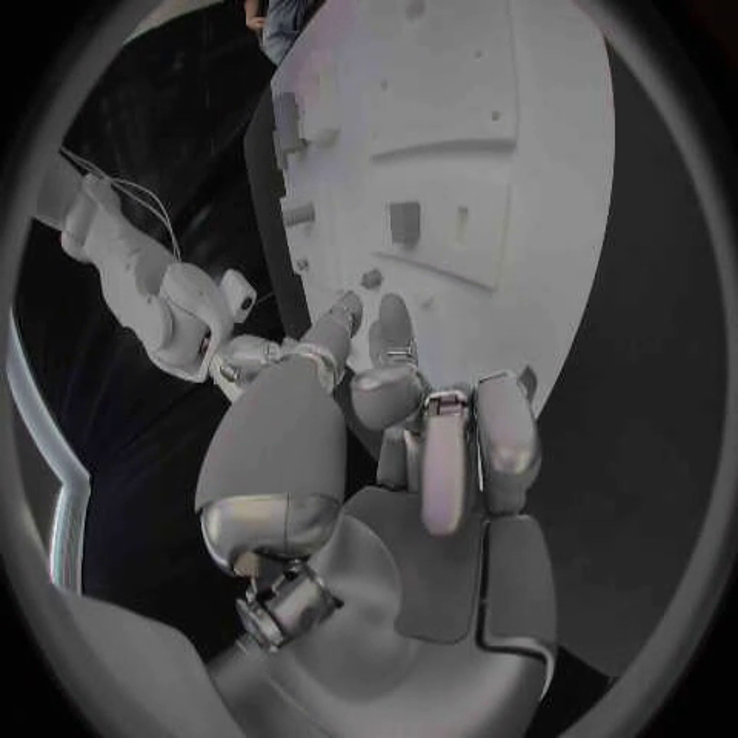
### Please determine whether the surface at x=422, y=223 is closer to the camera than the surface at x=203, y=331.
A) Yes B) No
A

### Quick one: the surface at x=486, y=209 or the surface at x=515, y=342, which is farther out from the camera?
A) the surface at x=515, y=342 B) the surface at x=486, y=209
A

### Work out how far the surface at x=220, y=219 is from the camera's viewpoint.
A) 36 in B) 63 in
A

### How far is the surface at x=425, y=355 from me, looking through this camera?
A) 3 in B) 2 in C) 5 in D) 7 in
D

